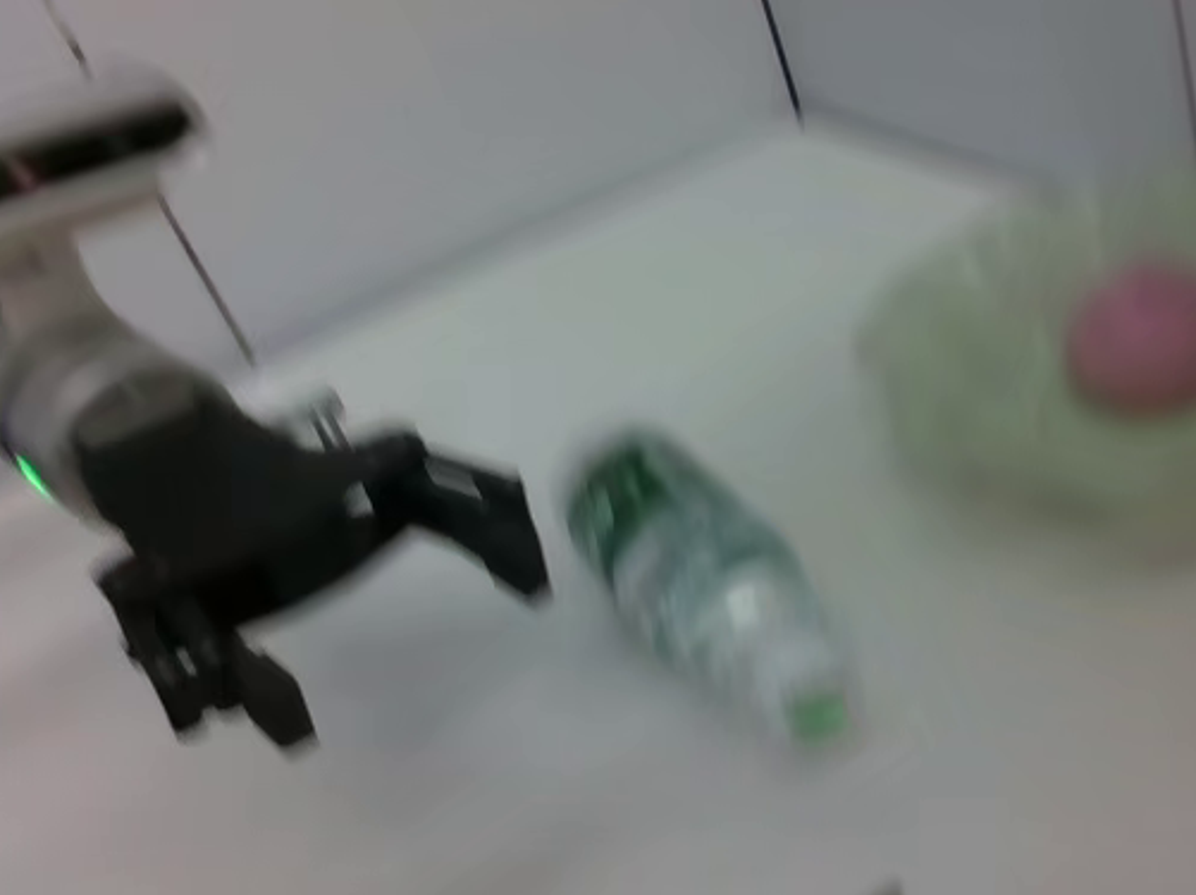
The true width of the bottle at (703,581) is 5.6 centimetres.
The bottle at (703,581) sits 47.0 centimetres from the camera.
